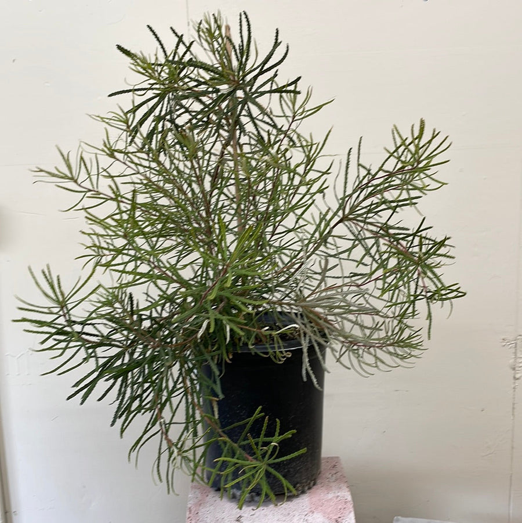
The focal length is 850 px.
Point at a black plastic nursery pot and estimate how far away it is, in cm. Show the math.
Position in the image: (275, 404)
Edges: (257, 346), (297, 493)
Span in the image = sqrt((297 - 257)**2 + (493 - 346)**2) = 152 px
Physical span ~ 19.0 cm
Distance = focal length * physical span / span in the image = 850 * 19.0 / 152 = 106.2 cm
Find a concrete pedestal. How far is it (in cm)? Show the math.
Position in the image: (289, 511)
Edges: (187, 512), (351, 496)
Span in the image = sqrt((351 - 187)**2 + (512 - 496)**2) = 165 px
Physical span ~ 21.3 cm
Distance = focal length * physical span / span in the image = 850 * 21.3 / 165 = 109.7 cm
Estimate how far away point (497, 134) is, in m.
1.46
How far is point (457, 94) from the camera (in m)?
1.45
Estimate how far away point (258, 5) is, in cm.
143.4
